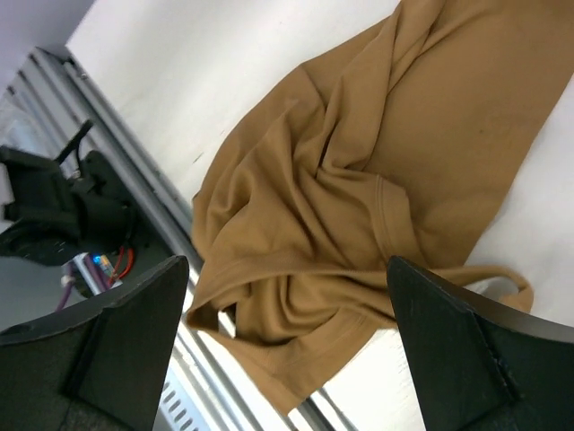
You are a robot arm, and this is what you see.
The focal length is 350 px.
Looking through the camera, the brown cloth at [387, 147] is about 0.296 m away.
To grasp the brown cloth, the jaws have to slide right.
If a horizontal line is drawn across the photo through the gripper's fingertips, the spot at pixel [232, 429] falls below it.
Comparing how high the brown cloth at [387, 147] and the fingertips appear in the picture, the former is higher.
